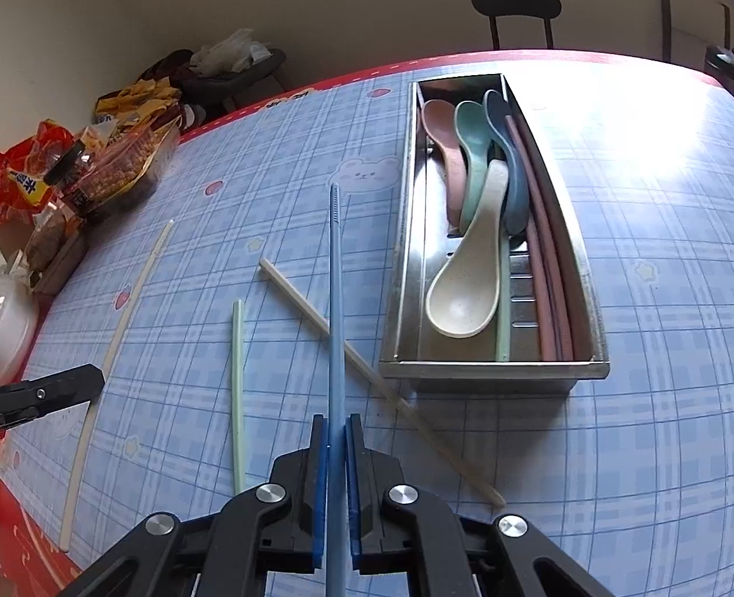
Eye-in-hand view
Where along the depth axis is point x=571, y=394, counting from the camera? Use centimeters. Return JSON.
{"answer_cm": 15.2}
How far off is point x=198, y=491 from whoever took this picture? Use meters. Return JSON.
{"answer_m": 0.178}
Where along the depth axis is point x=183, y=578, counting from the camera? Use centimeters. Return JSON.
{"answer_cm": 5.2}
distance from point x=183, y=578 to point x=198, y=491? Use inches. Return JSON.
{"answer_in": 6.0}
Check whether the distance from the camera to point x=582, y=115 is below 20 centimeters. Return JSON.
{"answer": false}
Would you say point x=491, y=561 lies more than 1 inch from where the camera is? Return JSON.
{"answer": true}
